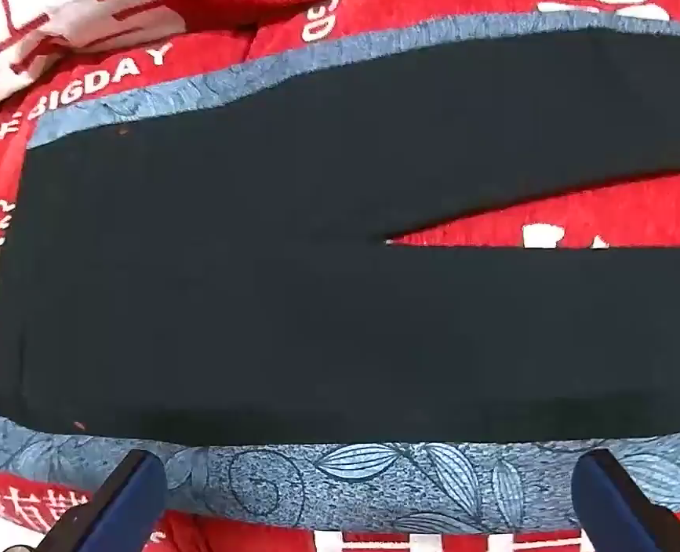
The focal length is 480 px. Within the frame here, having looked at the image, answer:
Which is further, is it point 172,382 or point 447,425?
point 172,382

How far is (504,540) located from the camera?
10.02 inches

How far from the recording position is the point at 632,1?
0.336 meters

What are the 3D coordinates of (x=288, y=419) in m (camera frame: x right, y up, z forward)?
(-0.032, -0.087, 0.286)

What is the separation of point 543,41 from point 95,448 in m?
0.460

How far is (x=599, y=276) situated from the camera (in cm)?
26.3

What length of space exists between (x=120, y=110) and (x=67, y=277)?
0.564 ft

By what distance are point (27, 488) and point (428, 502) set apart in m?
0.374

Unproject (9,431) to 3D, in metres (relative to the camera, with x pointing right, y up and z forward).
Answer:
(-0.290, -0.127, 0.331)

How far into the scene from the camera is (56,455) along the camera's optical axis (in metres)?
0.316

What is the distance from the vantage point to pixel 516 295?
273 millimetres

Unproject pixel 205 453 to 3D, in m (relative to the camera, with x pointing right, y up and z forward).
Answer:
(-0.089, -0.114, 0.292)

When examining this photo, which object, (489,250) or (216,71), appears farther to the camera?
(216,71)

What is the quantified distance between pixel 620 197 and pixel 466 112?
12.1 centimetres

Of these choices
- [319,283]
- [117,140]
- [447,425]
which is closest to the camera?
[447,425]

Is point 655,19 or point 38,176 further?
point 38,176

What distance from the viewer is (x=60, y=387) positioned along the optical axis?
1.090 feet

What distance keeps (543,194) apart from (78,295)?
35.4 centimetres

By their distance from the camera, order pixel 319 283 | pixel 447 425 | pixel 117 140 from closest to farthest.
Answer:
pixel 447 425 → pixel 319 283 → pixel 117 140

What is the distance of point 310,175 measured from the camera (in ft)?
1.091

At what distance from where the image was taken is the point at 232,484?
28.7 cm

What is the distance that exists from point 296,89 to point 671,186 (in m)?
0.289

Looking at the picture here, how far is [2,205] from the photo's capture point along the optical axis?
43.1 centimetres
